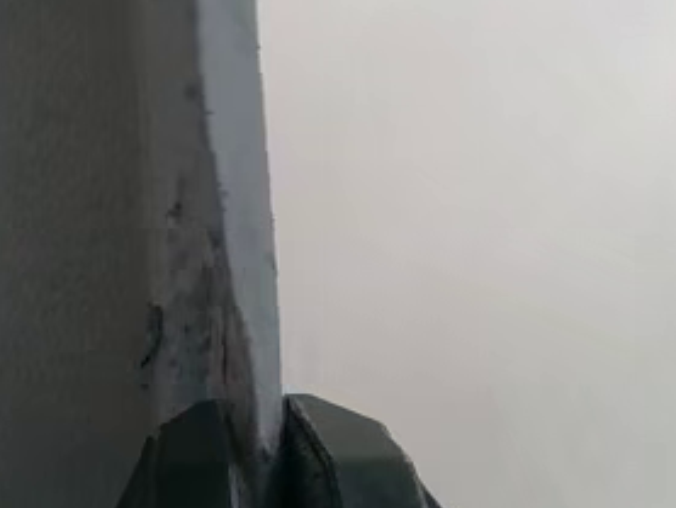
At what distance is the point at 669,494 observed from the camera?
5.86 inches

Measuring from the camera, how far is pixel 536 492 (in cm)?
13.7

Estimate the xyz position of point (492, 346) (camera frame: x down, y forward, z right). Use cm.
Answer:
(1.3, 13.6, 2.1)

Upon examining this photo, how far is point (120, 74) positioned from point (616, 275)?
7.9cm

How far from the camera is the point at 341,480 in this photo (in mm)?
73

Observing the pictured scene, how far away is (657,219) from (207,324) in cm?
8.4

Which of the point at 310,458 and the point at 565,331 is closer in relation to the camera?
the point at 310,458

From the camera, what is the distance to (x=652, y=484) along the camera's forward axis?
0.484ft

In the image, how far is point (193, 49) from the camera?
0.097 metres

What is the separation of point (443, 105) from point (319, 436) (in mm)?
69

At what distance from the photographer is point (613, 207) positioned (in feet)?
0.489

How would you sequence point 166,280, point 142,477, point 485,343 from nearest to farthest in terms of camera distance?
point 142,477 → point 166,280 → point 485,343

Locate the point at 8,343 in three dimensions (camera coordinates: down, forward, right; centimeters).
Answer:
(0.9, 9.9, -3.5)

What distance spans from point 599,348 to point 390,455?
7.6 centimetres

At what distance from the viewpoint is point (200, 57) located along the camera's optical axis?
3.79 inches

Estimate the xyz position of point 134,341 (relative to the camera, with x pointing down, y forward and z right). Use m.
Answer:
(0.010, 0.104, -0.022)

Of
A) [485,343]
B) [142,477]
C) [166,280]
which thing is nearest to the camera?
[142,477]

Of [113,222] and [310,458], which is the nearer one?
[310,458]

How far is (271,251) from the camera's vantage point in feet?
0.301

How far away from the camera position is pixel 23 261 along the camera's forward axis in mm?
101

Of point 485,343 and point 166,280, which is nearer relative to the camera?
point 166,280

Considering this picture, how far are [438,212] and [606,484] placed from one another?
0.154 feet

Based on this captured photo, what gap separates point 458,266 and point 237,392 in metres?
0.054
